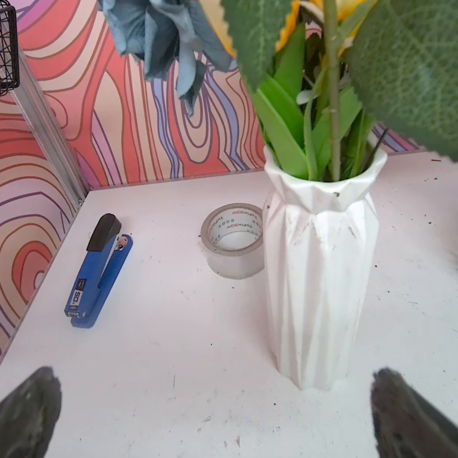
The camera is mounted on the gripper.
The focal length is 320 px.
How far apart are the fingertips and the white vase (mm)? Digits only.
122
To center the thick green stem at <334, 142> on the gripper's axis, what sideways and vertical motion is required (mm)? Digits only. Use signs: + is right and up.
(+60, +46)
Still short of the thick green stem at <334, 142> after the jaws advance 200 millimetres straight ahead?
No.
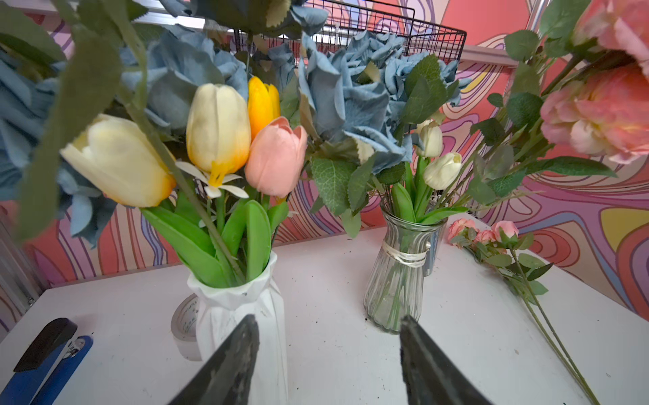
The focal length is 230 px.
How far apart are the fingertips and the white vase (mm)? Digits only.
109
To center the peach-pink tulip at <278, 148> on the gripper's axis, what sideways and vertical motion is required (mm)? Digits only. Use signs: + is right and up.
(-27, +54)
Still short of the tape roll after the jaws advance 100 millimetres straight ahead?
Yes.
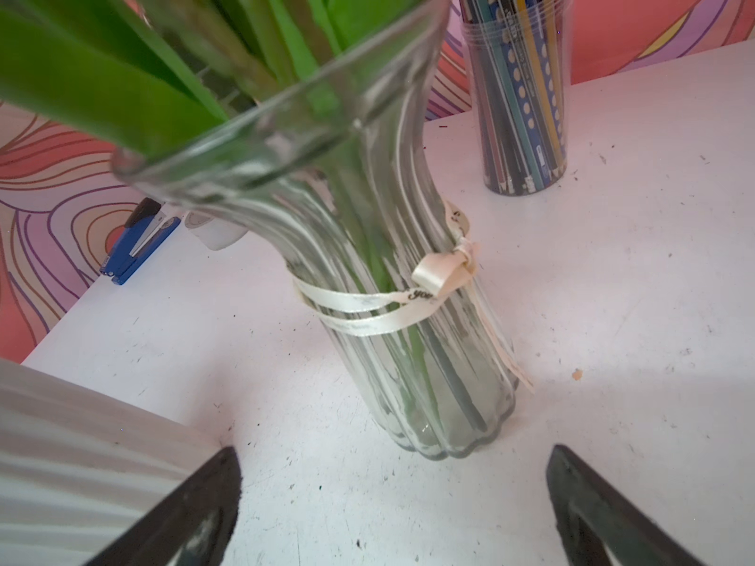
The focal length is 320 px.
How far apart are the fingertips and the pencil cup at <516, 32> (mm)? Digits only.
276
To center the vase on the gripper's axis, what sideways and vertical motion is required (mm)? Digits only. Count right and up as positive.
(-15, +64)
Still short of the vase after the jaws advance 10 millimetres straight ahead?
Yes.
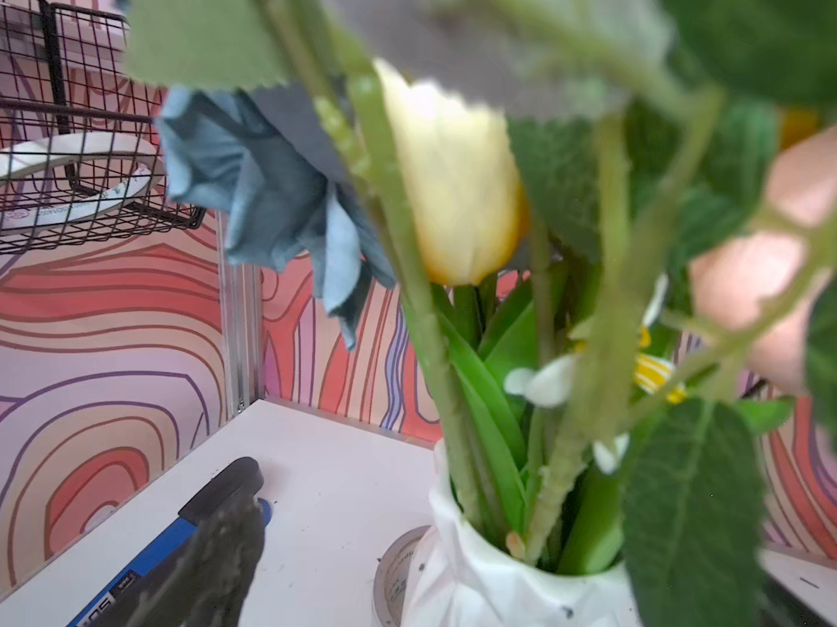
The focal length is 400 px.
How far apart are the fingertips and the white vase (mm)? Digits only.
34
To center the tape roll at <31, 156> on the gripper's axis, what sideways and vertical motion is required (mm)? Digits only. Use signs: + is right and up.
(-184, +59)
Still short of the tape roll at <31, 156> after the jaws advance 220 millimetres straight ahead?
No.
